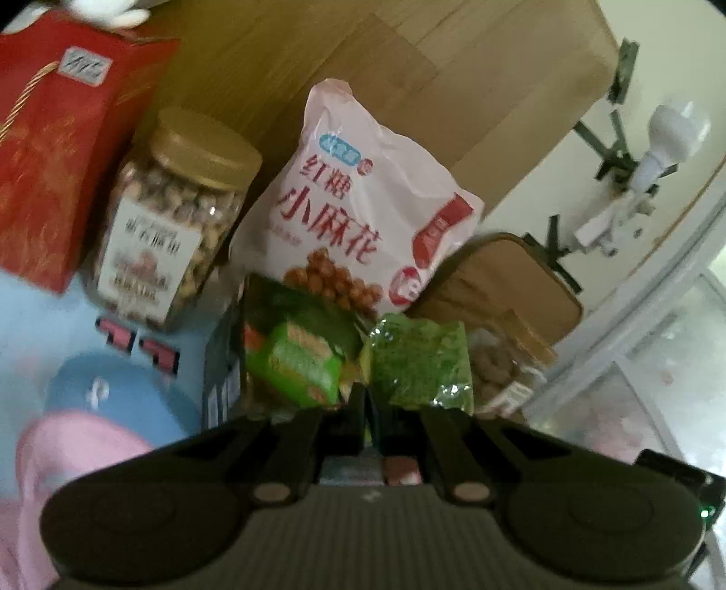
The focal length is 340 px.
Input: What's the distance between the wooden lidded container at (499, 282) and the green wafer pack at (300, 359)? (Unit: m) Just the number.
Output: 0.328
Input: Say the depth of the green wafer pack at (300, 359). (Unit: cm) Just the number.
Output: 21.7
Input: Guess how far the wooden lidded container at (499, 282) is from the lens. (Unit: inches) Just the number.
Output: 17.5
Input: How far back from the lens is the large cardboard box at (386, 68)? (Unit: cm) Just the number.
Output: 24.3
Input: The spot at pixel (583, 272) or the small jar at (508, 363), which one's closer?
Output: small jar at (508, 363)
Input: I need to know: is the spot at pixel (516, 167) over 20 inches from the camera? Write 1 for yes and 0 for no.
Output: 0
